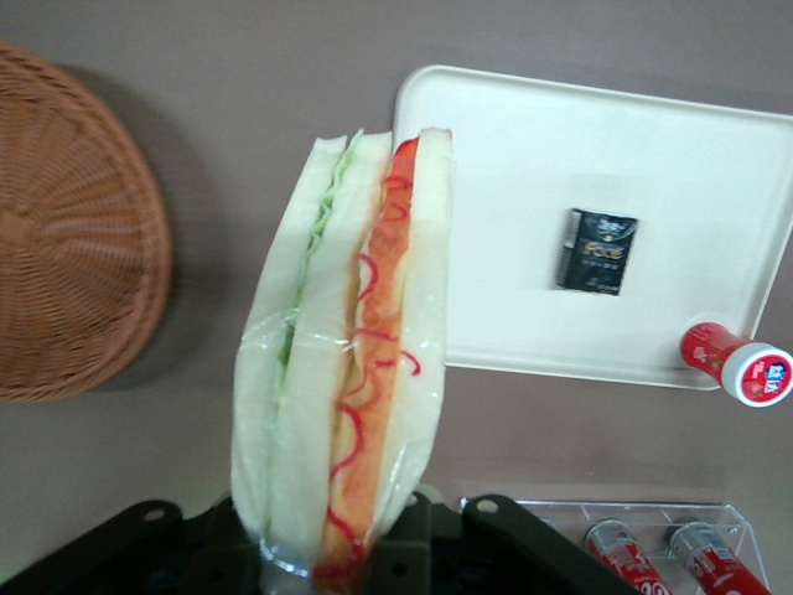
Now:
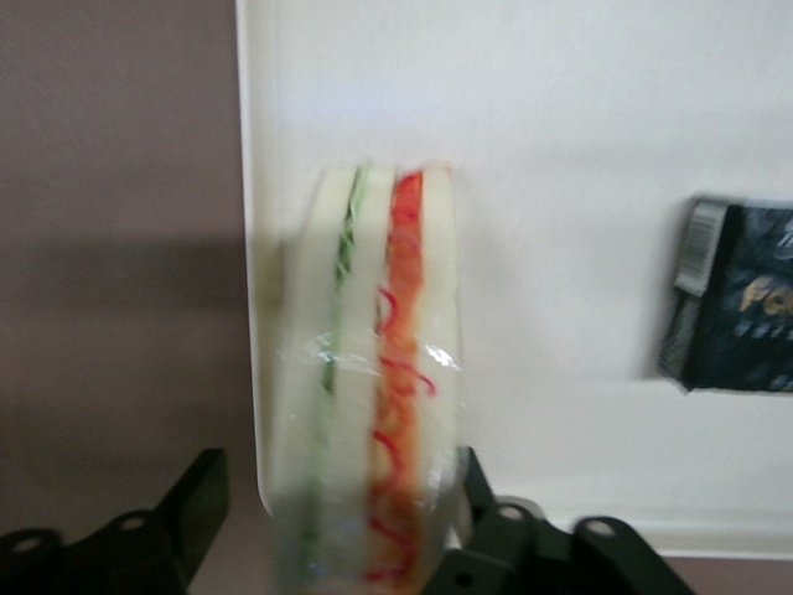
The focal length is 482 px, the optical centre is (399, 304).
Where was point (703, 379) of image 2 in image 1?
[572, 285]
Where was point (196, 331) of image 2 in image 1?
hidden
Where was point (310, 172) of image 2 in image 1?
hidden
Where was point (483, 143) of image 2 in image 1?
[485, 178]
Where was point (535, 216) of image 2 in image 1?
[505, 211]
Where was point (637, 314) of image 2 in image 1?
[548, 259]
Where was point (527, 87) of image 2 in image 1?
[504, 157]
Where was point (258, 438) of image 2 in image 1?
hidden
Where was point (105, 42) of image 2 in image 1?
[330, 125]
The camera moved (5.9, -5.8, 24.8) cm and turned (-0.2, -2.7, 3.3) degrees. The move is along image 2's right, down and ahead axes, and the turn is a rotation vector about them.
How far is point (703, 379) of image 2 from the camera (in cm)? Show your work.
Match in image 1: (572, 285)
Lens distortion: small
With the camera's turn undone = (572, 285) rotated by (0.2, 2.7, -3.3) degrees = (597, 272)
Disparity in y = 272 - 379 = -107 px
Pixels from centre = 272 - 304 = -32 px
Depth = (focal length · move down - pixels from centre · move ahead) / disparity = (482 · (-5.8) - (-32) · 24.8) / (-107) = (-2795.6 - (-793.6)) / (-107) = -2002 / (-107) = 18.7 cm
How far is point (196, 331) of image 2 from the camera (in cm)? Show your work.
Match in image 1: hidden, so can't triangulate
Estimated depth ≈ 20.9 cm
